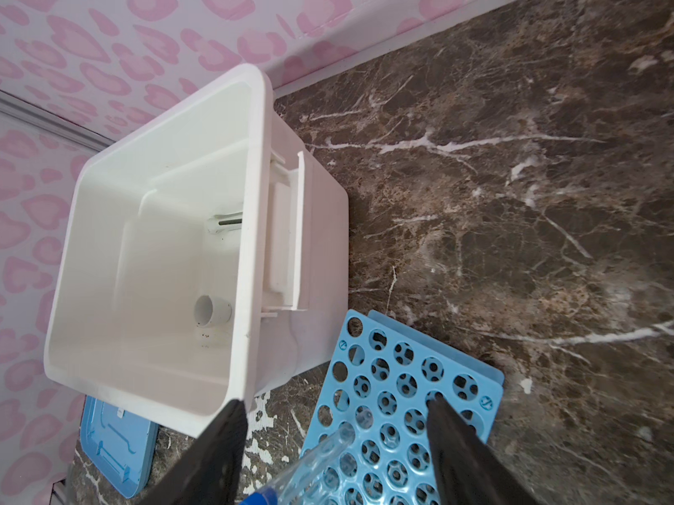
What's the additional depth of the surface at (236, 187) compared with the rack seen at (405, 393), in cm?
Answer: Close to 14.0cm.
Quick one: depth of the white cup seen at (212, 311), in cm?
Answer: Close to 38.6cm.
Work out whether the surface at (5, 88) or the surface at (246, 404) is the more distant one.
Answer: Probably the surface at (5, 88).
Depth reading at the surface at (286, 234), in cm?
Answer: That's 19.3cm.
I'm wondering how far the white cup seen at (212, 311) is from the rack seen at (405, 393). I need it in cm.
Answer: Looks like 27.8cm.
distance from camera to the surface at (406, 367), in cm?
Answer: I'd say 22.2cm.
